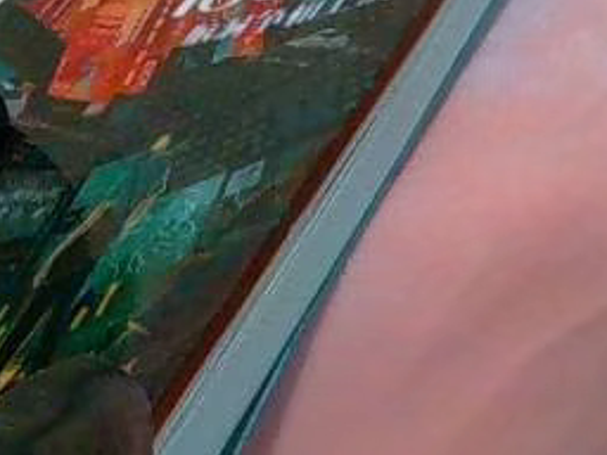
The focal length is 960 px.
From the camera, how far is the book at [181, 98]? -> about 21.2 centimetres
Give me the direct distance from the book at [181, 98] to point [518, 178]. -> about 7.4 centimetres
Straight-line distance, the pillow at [586, 261] to point [200, 219]? -> about 7.0 centimetres
How far is the pillow at [586, 261] from me, looking through this camera? -> about 17.3 centimetres
How far do you reckon point [582, 304] is from point [416, 427]? -> about 3.9 centimetres
